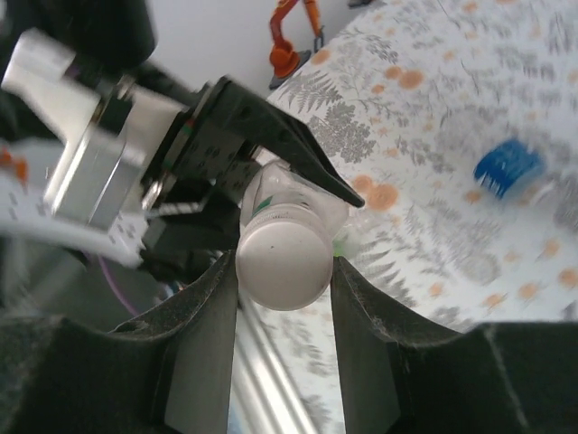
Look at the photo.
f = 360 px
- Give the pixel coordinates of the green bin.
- I'd need a view that shows the green bin, and this one doesn't.
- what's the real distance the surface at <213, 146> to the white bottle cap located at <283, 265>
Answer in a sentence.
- The Euclidean distance from the surface at <213, 146> to the white bottle cap located at <283, 265> measures 9.6 centimetres.
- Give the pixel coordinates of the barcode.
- I'd need a view that shows the barcode, and this one doesn't.
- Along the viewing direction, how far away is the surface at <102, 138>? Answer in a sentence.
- From the viewpoint of this photo, the surface at <102, 138> is 13.6 centimetres away.
